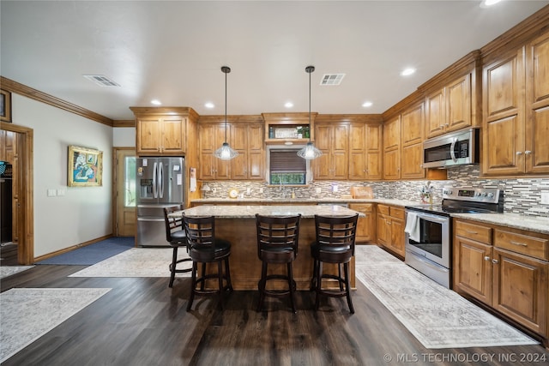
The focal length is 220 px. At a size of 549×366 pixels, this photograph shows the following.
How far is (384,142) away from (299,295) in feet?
13.1

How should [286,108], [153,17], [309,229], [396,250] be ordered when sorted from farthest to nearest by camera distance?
[286,108] > [396,250] > [309,229] > [153,17]

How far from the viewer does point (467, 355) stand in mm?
1724

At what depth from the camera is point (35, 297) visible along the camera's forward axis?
8.48 feet

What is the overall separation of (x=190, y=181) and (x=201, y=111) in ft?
5.04

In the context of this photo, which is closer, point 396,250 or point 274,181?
point 396,250

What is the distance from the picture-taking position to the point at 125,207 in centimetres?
541

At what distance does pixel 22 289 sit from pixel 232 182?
3624 millimetres

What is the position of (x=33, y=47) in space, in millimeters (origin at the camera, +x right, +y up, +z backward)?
(-2769, 1554, -2537)

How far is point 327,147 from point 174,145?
3.36 metres

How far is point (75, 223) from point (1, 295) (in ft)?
6.62

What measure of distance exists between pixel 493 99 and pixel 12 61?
19.3 ft

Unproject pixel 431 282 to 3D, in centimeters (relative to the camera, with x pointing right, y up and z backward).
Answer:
(208, -132, -294)

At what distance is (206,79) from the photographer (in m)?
3.31

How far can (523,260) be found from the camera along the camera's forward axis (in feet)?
6.27

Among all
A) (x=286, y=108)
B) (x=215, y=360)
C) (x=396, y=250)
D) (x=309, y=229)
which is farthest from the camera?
(x=286, y=108)

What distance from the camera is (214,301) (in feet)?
8.25

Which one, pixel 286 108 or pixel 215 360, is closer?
pixel 215 360

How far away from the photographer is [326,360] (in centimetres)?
167

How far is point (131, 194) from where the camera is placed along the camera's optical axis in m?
5.29

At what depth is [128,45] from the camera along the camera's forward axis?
8.16 ft

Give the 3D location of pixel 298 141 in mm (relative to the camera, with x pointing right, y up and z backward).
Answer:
(531, 927, -4980)

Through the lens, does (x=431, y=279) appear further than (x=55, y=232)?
No
